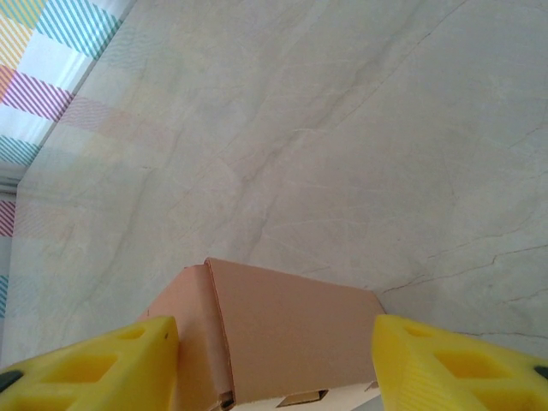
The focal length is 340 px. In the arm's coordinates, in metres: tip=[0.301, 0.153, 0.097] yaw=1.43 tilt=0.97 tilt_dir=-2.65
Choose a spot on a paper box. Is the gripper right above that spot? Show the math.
Paper box: pixel (291, 334)
Going straight down, the gripper lands at: (277, 333)
Gap right in the picture ≈ -0.004 m
Gap up in the picture ≈ -0.002 m
Picture right, in the arm's axes = (cos(yaw), sin(yaw)) = (cos(1.43), sin(1.43)) = (0.140, 0.990)
Picture up, in the arm's axes = (-sin(yaw), cos(yaw)) = (-0.990, 0.140)
Move = gap right * picture right + gap up * picture up = -0.004 * (0.140, 0.990) + (-0.002) * (-0.990, 0.140) = (0.001, -0.004) m
Target = tip + move = (0.301, 0.153) + (0.001, -0.004) = (0.302, 0.149) m
Length of the move = sqrt(0.001^2 + (-0.004)^2) = 0.004 m
Lined up (within 0.02 m)? 0.004 < 0.02, so yes
